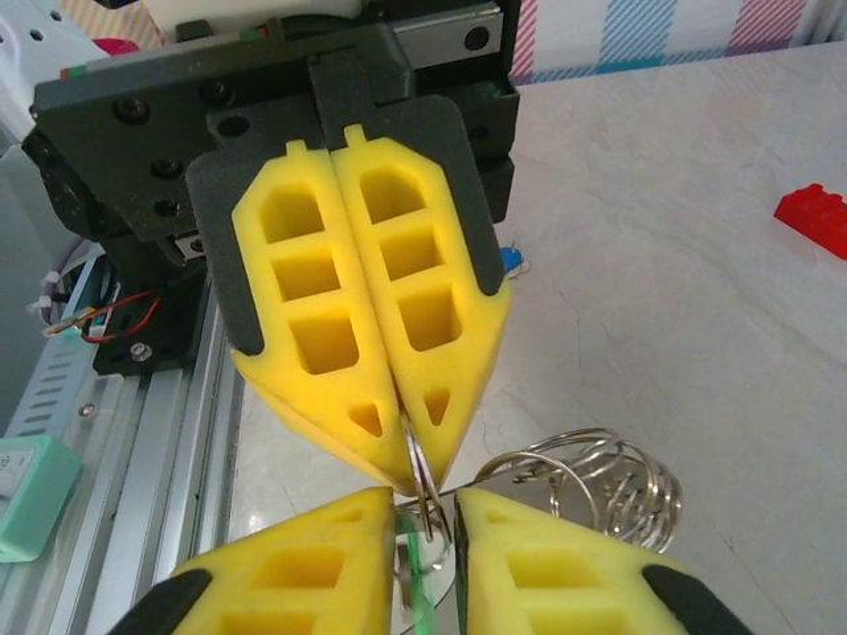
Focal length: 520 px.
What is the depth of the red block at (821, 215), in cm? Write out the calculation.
Physical size: about 3.6 cm
Endpoints: (809, 237), (834, 195)
Size in the image = sqrt((834 - 809)^2 + (237 - 195)^2) = 49 px
Depth = focal length * physical size / size in the image = 520 * 3.6 / 49 = 38.2 cm
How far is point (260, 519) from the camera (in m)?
0.284
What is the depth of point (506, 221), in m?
0.443
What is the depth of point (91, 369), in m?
0.364
